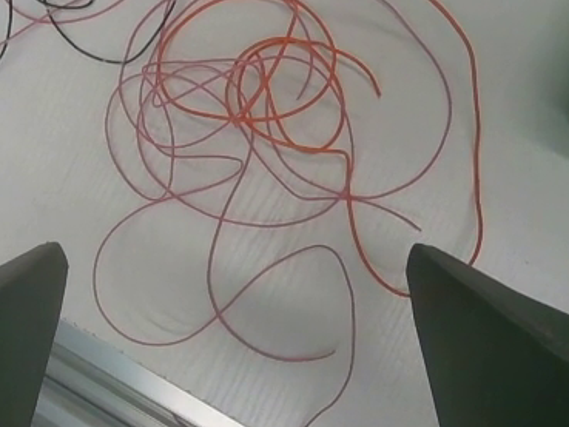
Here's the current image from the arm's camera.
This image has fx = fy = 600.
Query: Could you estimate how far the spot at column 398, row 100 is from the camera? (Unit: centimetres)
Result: Approximately 31.7 cm.
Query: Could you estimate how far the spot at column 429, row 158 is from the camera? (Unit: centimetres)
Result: Approximately 31.4 cm.
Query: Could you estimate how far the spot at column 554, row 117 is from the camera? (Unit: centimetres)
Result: Approximately 31.5 cm.
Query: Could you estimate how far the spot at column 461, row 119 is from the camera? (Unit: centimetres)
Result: Approximately 31.5 cm.
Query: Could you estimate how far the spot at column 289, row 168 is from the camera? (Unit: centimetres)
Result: Approximately 31.7 cm.
